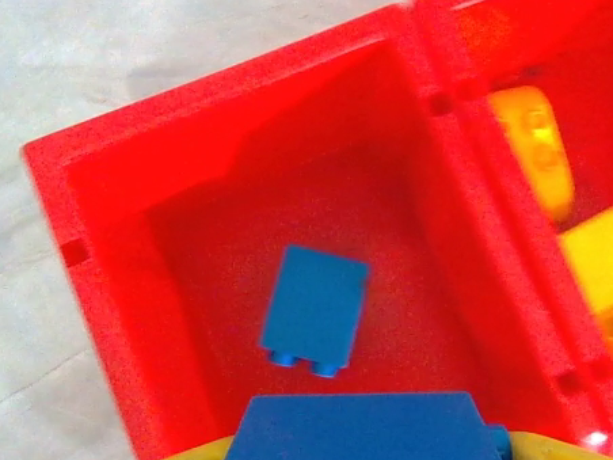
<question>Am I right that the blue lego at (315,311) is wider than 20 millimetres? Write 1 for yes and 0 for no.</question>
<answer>1</answer>
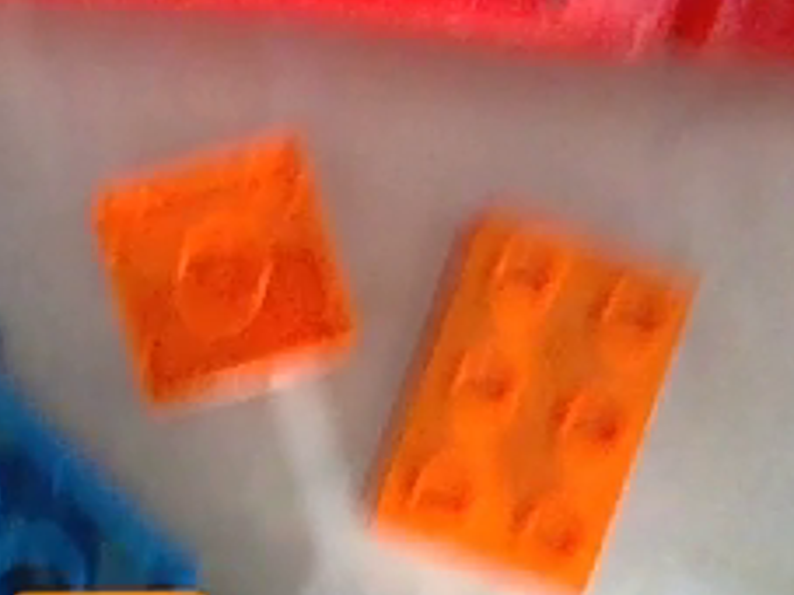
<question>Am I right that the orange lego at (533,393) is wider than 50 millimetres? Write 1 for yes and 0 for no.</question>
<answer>0</answer>
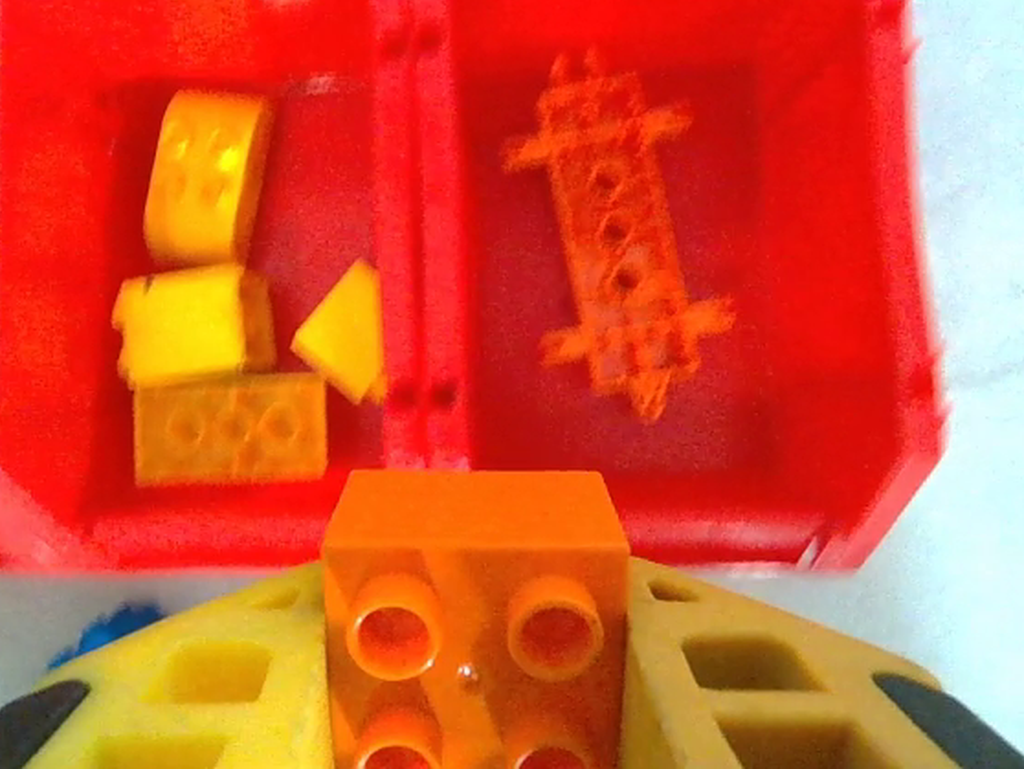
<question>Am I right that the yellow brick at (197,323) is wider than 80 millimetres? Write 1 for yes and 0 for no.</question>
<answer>0</answer>
